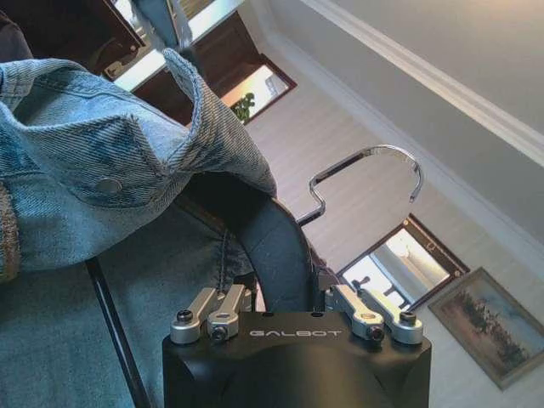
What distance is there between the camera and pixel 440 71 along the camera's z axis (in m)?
2.75

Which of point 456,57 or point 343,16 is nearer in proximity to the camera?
point 456,57

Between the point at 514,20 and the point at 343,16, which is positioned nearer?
the point at 514,20

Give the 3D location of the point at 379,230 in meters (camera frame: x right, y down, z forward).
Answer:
(1.174, 0.261, 3.495)

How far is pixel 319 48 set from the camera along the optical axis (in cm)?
415.0

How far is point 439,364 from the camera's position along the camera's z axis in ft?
9.46

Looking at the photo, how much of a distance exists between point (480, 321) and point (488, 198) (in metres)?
1.16

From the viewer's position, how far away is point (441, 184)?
11.377 ft

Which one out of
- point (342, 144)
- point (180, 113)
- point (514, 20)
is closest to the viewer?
point (514, 20)

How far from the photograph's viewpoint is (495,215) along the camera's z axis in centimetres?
318.5

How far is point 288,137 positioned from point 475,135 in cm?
216.6

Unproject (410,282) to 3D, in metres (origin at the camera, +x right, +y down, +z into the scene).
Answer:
(1.370, 0.740, 3.191)

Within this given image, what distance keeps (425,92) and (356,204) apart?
131.7 cm

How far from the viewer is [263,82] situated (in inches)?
196.96

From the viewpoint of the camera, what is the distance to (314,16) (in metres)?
3.69

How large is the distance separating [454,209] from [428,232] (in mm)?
382

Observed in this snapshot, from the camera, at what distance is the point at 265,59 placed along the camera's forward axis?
4940 millimetres

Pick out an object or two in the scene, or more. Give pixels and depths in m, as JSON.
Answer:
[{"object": "white cornice", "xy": [441, 85], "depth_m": 2.764}]
